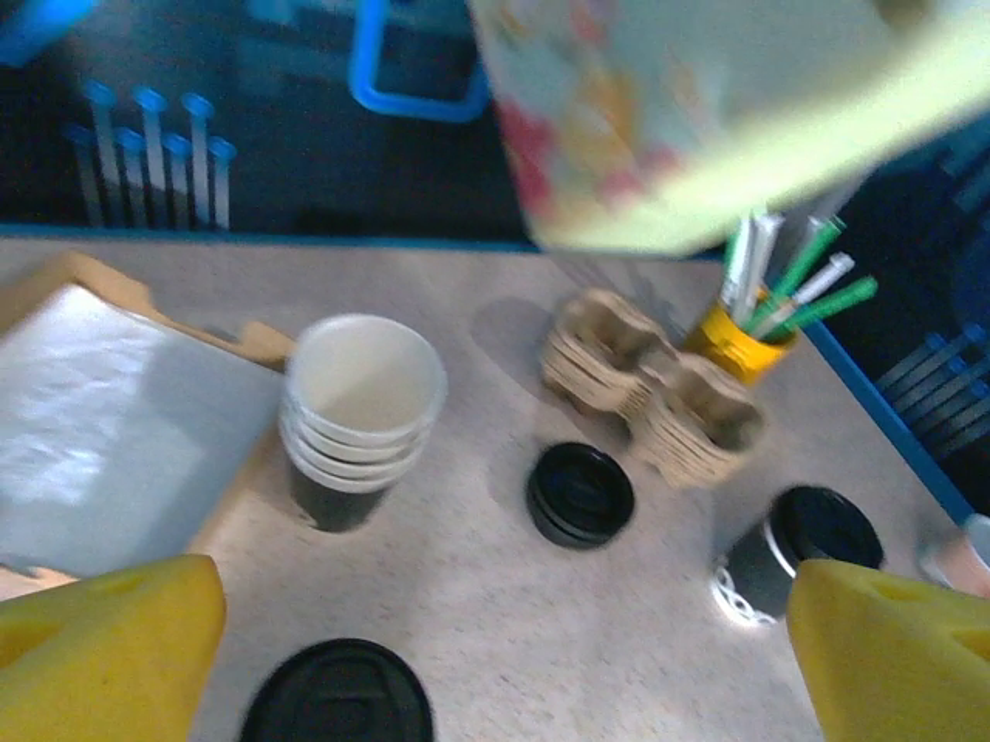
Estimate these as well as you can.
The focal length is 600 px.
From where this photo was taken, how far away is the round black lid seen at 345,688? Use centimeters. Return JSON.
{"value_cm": 27.4}
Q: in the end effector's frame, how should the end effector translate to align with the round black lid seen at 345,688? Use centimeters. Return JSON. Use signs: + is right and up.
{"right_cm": -7.2, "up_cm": -18.2}
